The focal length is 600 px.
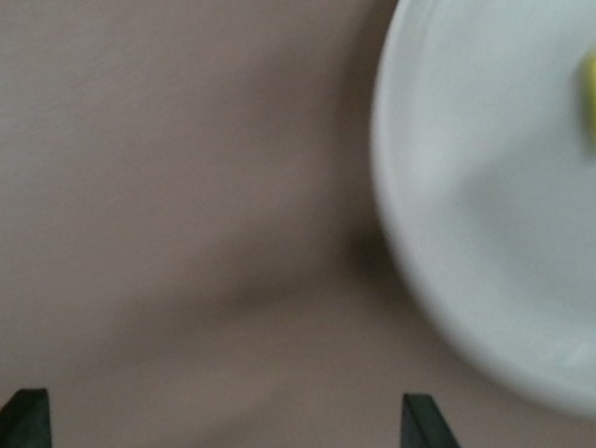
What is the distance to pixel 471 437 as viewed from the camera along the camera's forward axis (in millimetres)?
238

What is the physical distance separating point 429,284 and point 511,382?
0.216 ft

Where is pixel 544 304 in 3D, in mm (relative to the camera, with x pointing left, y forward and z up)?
(-86, 216, -28)

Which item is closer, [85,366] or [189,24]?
[189,24]

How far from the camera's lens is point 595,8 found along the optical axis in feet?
0.642

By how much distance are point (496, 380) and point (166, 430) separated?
0.414ft

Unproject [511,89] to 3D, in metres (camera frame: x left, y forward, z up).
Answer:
(-0.071, 0.200, 0.045)

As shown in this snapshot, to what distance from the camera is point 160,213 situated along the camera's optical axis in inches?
8.24

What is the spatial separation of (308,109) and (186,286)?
77 mm

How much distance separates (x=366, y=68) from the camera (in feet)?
0.660

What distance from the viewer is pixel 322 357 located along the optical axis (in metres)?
0.226

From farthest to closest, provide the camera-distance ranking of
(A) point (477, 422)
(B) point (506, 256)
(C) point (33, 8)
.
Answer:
(A) point (477, 422)
(B) point (506, 256)
(C) point (33, 8)

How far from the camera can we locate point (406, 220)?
0.634 ft

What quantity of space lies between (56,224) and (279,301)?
84 mm

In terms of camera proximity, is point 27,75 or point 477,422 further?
point 477,422

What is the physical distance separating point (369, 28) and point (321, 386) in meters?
0.131

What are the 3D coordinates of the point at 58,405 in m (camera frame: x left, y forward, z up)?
(0.090, 0.225, -0.068)

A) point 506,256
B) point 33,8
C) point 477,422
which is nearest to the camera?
point 33,8

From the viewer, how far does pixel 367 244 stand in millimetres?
216

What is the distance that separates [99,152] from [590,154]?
16.9cm

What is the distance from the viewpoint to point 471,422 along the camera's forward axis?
9.29 inches

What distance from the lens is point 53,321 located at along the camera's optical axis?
217 mm

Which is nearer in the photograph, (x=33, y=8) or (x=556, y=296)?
(x=33, y=8)
